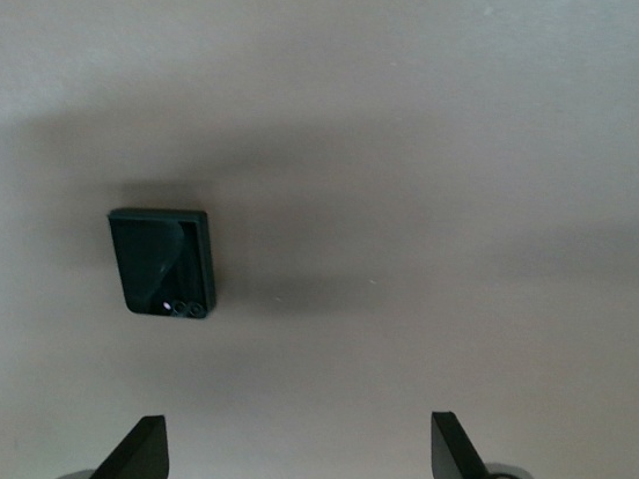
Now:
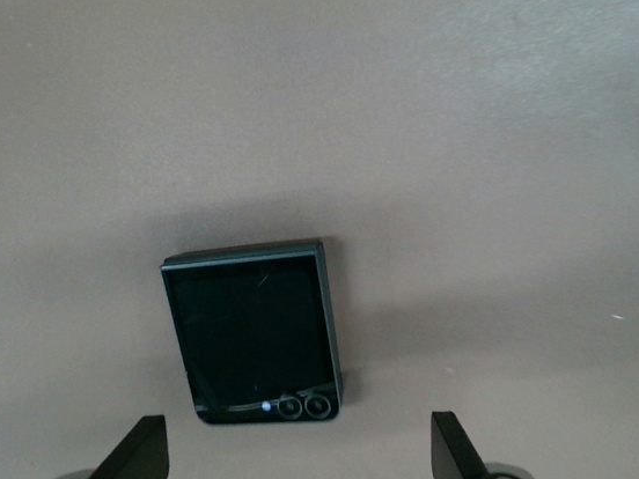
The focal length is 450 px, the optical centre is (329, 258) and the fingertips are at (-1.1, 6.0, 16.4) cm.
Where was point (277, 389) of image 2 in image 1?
[173, 296]
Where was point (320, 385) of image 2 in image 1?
[197, 297]
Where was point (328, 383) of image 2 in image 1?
[201, 296]
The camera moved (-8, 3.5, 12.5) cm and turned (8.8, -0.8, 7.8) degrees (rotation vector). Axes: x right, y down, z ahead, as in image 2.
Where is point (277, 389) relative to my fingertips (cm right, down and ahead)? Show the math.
Same point in image 1: (173, 296)
Lens distortion: small
With the camera's turn undone = (173, 296) rotated by (-8.8, 0.8, -7.8) degrees = (187, 388)
Parallax in x = 187 - 277 = -90 px
Pixels from centre = 187 - 329 = -142 px
Depth = (focal length * move right - pixels from centre * move ahead) / parallax = (450 * (-8) - (-142) * 12.5) / (-90) = (-3600 - (-1775)) / (-90) = -1825 / (-90) = 20.3 cm
Right of the camera = (x - centre x) * depth / focal length = (277 - 329) * 20.3 / 450 = -2.3 cm
Down from the camera = (y - centre y) * depth / focal length = (389 - 258) * 20.3 / 450 = 5.9 cm
Offset = (right, down, depth) - fingertips = (-2.3, 5.9, 20.3) - (-1.1, 6.0, 16.4) = (-1.2, -0.1, 3.9) cm
Is that point where the fingertips would close? no
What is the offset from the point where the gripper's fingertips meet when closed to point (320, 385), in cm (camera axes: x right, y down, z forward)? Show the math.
Same point in image 1: (197, 297)
Lens distortion: small
With the camera's turn undone = (197, 297) rotated by (-8.8, 0.8, -7.8) degrees = (212, 385)
Parallax in x = 212 - 320 = -108 px
Pixels from centre = 212 - 329 = -117 px
Depth = (focal length * move right - pixels from centre * move ahead) / parallax = (450 * (-8) - (-117) * 12.5) / (-108) = (-3600 - (-1462.5)) / (-108) = -2137.5 / (-108) = 19.8 cm
Right of the camera = (x - centre x) * depth / focal length = (320 - 329) * 19.8 / 450 = -0.4 cm
Down from the camera = (y - centre y) * depth / focal length = (385 - 258) * 19.8 / 450 = 5.6 cm
Offset = (right, down, depth) - fingertips = (-0.4, 5.6, 19.8) - (-1.1, 6.0, 16.4) = (0.7, -0.4, 3.4) cm
Is that point where the fingertips would close? no
